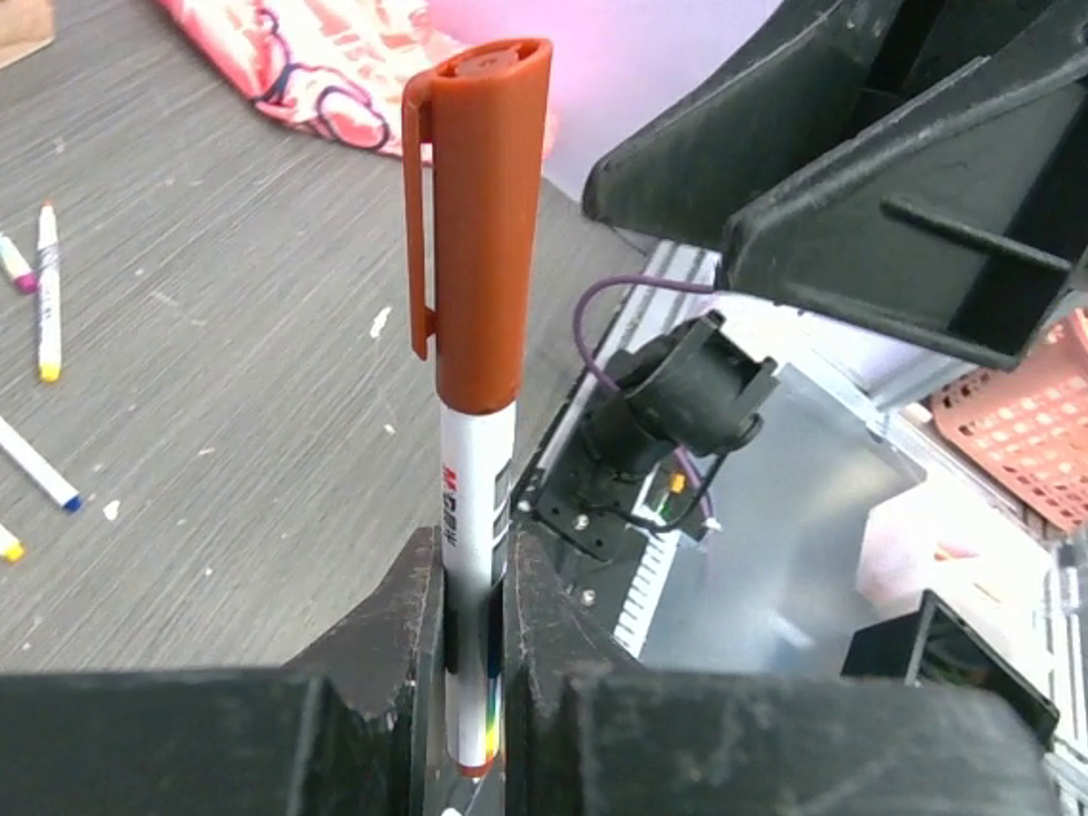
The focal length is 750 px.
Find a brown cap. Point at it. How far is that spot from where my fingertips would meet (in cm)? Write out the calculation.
Where the fingertips would meet: at (467, 547), depth ≈ 14.9 cm
Brown cap: at (475, 106), depth ≈ 7.2 cm
Ahead = object depth − fingertip depth = 7.2 − 14.9 = -7.7 cm
Right of the fingertips ≈ 0.2 cm
Down from the fingertips ≈ -5.1 cm
Straight-line distance = √(ahead² + right² + down²) = √((-7.7)² + 0.2² + (-5.1)²) = 9.2 cm
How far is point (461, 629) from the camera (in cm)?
12.5
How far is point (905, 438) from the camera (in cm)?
79.8
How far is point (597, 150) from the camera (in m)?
0.75
